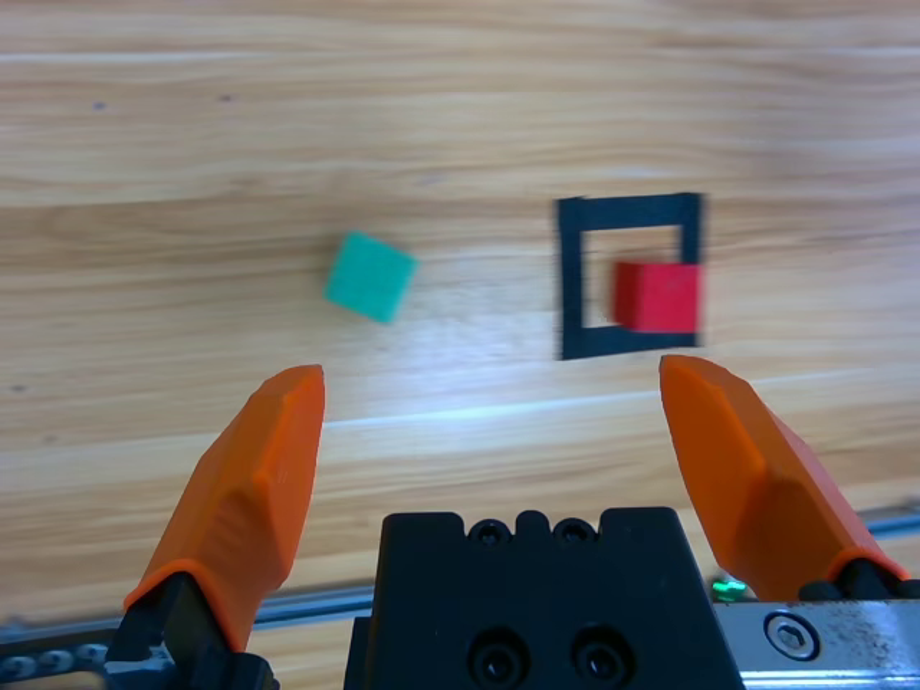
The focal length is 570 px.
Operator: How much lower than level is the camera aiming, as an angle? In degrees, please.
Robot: 77
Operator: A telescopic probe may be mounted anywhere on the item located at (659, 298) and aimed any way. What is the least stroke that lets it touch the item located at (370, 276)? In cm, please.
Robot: 12.8
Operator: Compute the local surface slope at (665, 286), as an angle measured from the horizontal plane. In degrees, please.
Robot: 1
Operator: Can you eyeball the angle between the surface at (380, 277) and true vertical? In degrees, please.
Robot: 89
